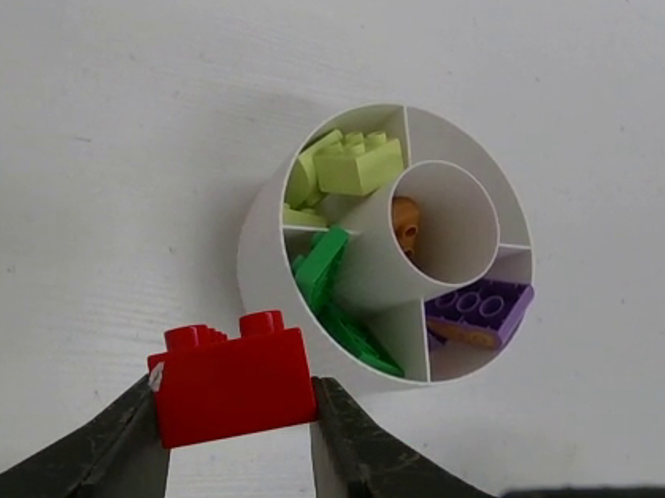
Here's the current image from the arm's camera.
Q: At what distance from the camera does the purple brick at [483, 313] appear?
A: 32.4 centimeters
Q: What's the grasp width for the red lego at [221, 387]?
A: 2.0 centimeters
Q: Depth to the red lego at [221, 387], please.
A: 12.4 centimeters
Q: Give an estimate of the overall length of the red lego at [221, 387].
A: 3.1 centimeters
